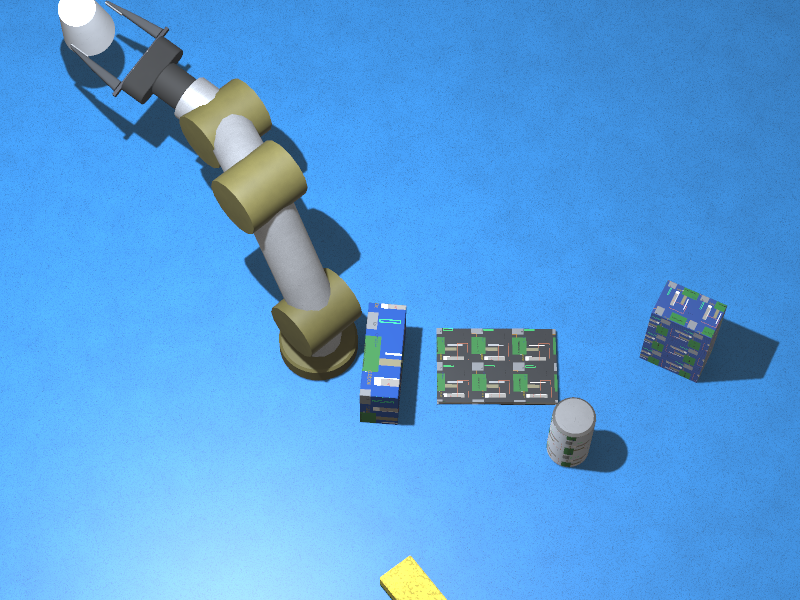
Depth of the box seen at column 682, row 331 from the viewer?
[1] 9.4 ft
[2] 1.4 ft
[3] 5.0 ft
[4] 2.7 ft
[1]
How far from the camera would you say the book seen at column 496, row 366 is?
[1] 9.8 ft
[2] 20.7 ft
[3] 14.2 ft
[1]
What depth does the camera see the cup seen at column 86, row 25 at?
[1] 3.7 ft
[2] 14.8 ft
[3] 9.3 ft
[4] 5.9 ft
[3]
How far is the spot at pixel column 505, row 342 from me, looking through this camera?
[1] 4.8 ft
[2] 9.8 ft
[2]
